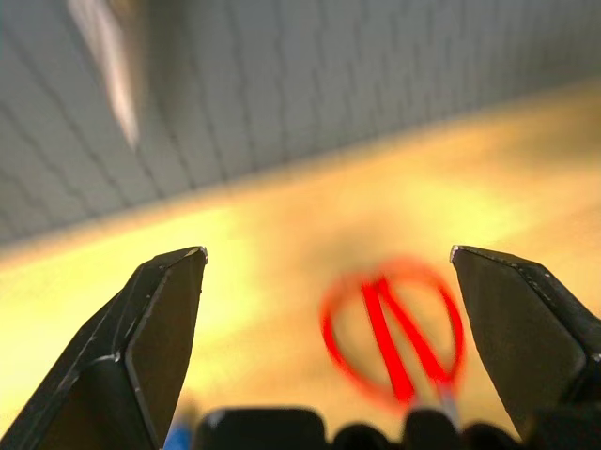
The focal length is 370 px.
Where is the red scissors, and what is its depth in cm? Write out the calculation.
Pixel: (401, 271)
Edge pixels: (335, 363), (460, 319)
Apparent size = √((460 - 335)² + (363 - 319)²) = 133 px
Actual size ≈ 8.9 cm
Distance from the camera = focal length × actual size / apparent size = 370 × 8.9 / 133 = 24.8 cm
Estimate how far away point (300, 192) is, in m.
0.31
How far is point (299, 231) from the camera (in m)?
0.29
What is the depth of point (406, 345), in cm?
23.8
